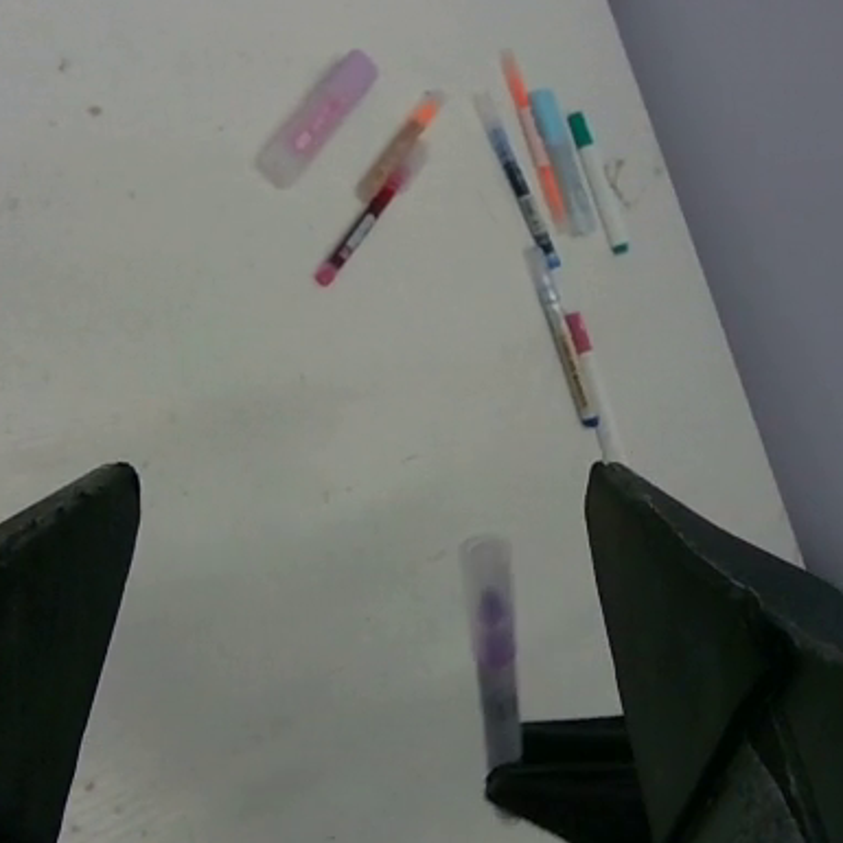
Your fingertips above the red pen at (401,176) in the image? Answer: No.
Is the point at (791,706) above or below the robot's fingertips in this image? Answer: The point at (791,706) appears below the robot's fingertips in the image.
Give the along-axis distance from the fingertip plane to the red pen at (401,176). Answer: 368 millimetres more.
